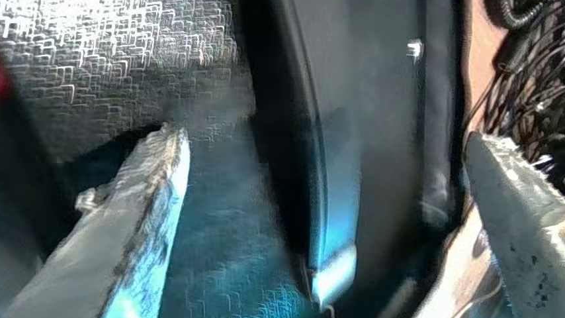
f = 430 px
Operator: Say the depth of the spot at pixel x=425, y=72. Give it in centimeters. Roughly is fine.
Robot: 43 centimeters
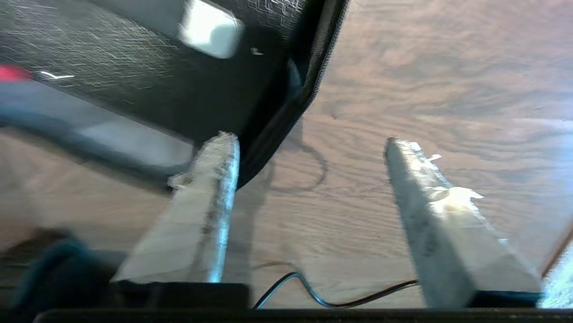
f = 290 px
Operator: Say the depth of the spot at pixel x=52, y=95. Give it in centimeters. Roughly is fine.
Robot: 30 centimeters
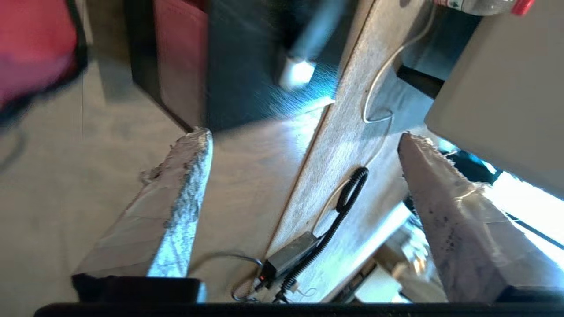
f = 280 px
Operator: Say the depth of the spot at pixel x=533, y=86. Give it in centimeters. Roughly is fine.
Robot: 51 centimeters
